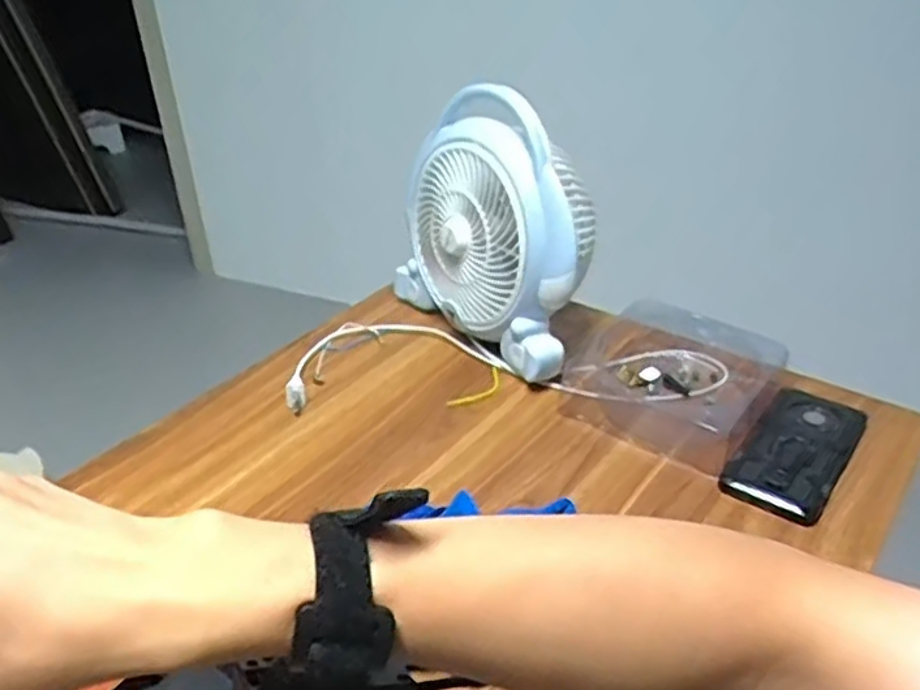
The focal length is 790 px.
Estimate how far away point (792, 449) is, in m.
0.685
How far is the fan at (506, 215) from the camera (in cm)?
82.6
